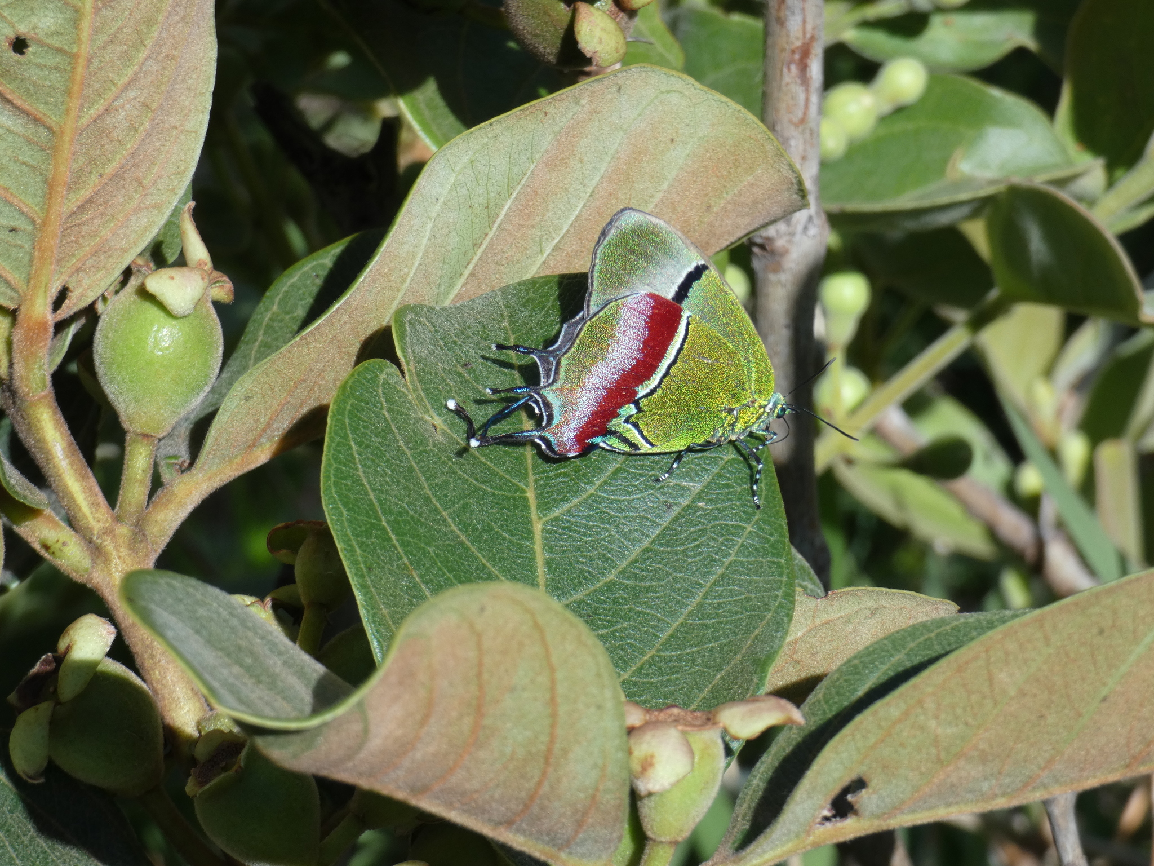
Question: Could a parallel gripper set to 0.7 in close around the iridescent green butterfly at pixel (647, 361)? (yes/no)
Answer: No

Question: How far into the scene is the pale green unripe fruit at pixel (155, 359), counting from the camera? Answer in a sentence.
Answer: The camera sees the pale green unripe fruit at pixel (155, 359) at a depth of 6.2 in.

Question: Tell me the width of the pale green unripe fruit at pixel (155, 359) in the real world. Answer in a sentence.
Answer: The breadth of the pale green unripe fruit at pixel (155, 359) is about 0.5 in.

